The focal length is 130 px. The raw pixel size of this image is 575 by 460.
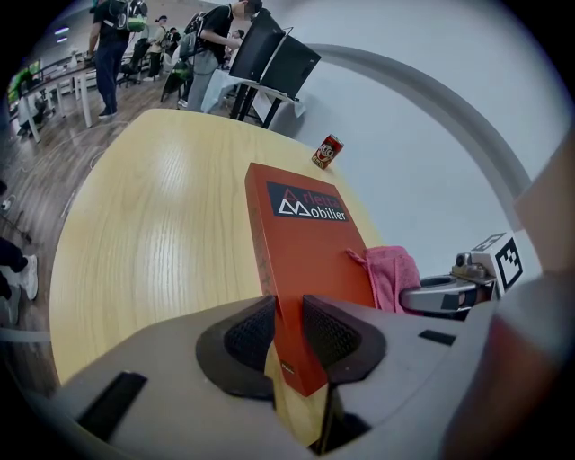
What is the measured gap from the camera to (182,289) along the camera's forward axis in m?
0.10

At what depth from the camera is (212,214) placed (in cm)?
14.5

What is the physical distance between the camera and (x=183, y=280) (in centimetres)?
9.9

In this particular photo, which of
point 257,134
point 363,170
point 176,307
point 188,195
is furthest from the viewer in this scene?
point 363,170

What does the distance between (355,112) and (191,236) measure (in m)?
1.40

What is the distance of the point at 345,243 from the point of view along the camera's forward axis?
0.590 feet

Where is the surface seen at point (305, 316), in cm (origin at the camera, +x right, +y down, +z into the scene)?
(1.4, 7.2, 10.0)

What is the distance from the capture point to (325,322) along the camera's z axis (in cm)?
7.6

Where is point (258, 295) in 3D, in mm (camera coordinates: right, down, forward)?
(-30, 67, 126)

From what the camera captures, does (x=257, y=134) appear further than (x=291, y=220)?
Yes

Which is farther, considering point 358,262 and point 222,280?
point 358,262

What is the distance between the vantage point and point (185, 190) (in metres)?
0.14

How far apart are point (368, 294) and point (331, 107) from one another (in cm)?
158.1

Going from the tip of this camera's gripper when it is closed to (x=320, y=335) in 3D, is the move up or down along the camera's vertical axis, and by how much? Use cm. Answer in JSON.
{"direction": "down", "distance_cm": 2.2}

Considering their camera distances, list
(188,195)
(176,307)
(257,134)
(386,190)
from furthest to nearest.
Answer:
(386,190) → (257,134) → (188,195) → (176,307)

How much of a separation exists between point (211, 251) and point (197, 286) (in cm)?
3.7

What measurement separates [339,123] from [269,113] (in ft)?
2.81

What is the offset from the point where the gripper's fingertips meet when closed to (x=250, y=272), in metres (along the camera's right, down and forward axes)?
(-0.047, -0.008, 0.024)

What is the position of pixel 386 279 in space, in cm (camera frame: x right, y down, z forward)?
(13.0, 6.7, 14.9)

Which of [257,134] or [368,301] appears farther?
[257,134]

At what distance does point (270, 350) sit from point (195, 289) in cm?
9.0

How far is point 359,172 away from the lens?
92.1 centimetres

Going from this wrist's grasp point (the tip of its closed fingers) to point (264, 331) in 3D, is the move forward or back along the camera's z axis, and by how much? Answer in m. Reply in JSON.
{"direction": "back", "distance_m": 0.022}

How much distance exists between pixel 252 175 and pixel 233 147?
0.13 metres

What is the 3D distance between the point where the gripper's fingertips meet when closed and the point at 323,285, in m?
0.03

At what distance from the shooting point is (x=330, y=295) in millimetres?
126

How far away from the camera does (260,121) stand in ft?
7.19
